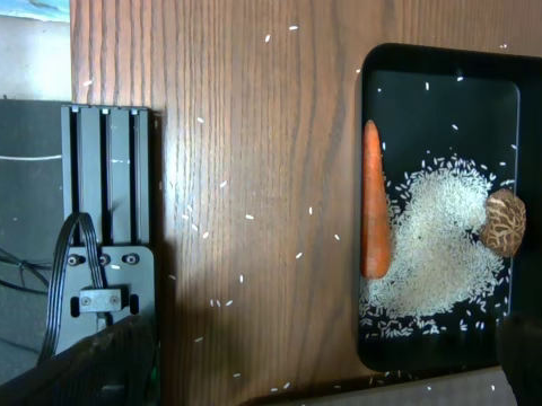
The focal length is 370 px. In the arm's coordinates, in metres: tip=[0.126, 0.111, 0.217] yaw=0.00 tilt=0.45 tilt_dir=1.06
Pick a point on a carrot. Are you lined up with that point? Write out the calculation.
Carrot: pixel (376, 227)
Going straight down, the gripper lands at: (264, 224)
Offset right in the image ≈ 0.092 m
Offset up in the image ≈ 0.000 m
Image right, in the arm's axes = (cos(yaw), sin(yaw)) = (cos(0.00), sin(0.00)) = (1.000, 0.000)
Image up, in the arm's axes = (-sin(yaw), cos(yaw)) = (0.000, 1.000)
Move = offset right * image right + offset up * image up = 0.092 * (1.000, 0.000) + 0.000 * (0.000, 1.000) = (0.092, 0.000) m
Goal = tip + move = (0.126, 0.111) + (0.092, 0.000) = (0.218, 0.111) m
Distance to move = sqrt(0.092^2 + 0.000^2) = 0.092 m
Lined up (within 0.02 m)? 0.092 >= 0.02, so no
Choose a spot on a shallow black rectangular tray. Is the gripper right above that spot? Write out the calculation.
Shallow black rectangular tray: pixel (499, 103)
Going straight down, the gripper lands at: (264, 224)
Offset right in the image ≈ 0.223 m
Offset up in the image ≈ 0.115 m
Image right, in the arm's axes = (cos(yaw), sin(yaw)) = (cos(0.00), sin(0.00)) = (1.000, 0.000)
Image up, in the arm's axes = (-sin(yaw), cos(yaw)) = (0.000, 1.000)
Move = offset right * image right + offset up * image up = 0.223 * (1.000, 0.000) + 0.115 * (0.000, 1.000) = (0.223, 0.115) m
Goal = tip + move = (0.126, 0.111) + (0.223, 0.115) = (0.349, 0.226) m
Distance to move = sqrt(0.223^2 + 0.115^2) = 0.251 m
Lined up (within 0.02 m)? 0.251 >= 0.02, so no
